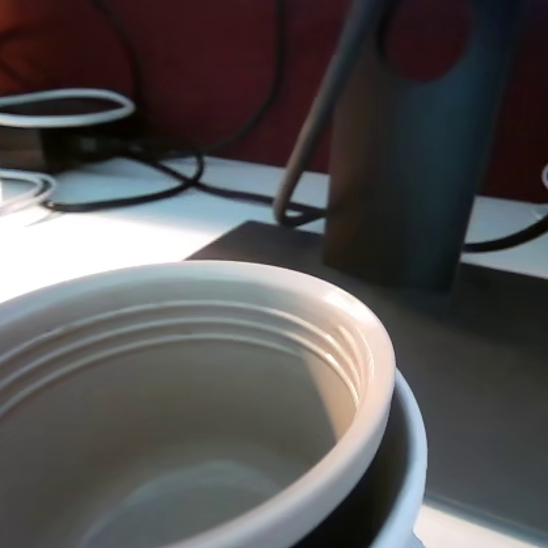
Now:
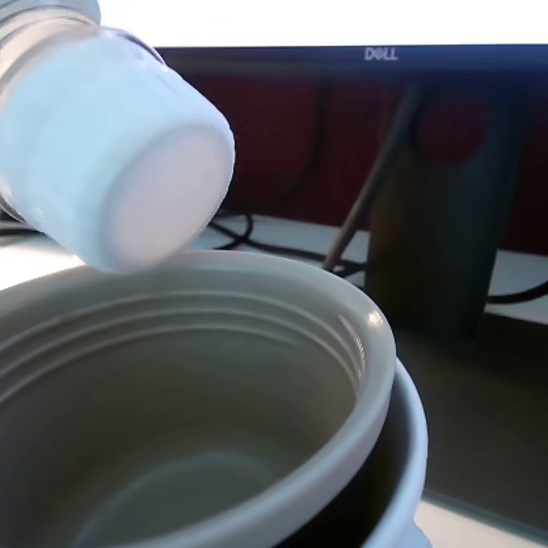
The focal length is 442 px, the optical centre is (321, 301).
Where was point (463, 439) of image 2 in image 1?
[433, 411]
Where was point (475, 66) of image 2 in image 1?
out of view
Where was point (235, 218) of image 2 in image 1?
[184, 159]
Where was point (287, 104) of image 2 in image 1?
[241, 24]
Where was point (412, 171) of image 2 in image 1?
[377, 88]
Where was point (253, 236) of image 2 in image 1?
[204, 179]
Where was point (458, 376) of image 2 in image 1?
[429, 336]
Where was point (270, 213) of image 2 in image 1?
[226, 154]
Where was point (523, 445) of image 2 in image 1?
[503, 416]
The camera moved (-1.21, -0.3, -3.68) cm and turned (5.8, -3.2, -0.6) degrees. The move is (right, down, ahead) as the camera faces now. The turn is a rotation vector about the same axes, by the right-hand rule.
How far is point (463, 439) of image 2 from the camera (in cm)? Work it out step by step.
In image 1: (433, 411)
Lens distortion: small
Corrected for the turn = (433, 411) rotated by (-5.8, 3.2, 0.6) degrees = (462, 464)
Shift in y = 464 − 439 = 25 px
Pixels from centre = 464 − 301 = 163 px
Depth = (focal length × move down − pixels from centre × move ahead) ÷ shift = (442 × (-0.3) − 163 × (-3.68)) ÷ 25 = (-132.6 − (-599.84)) ÷ 25 = 467.24 ÷ 25 = 18.7 cm
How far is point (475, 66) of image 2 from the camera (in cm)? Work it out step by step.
In image 1: out of view, so can't triangulate
Estimated depth ≈ 15.1 cm
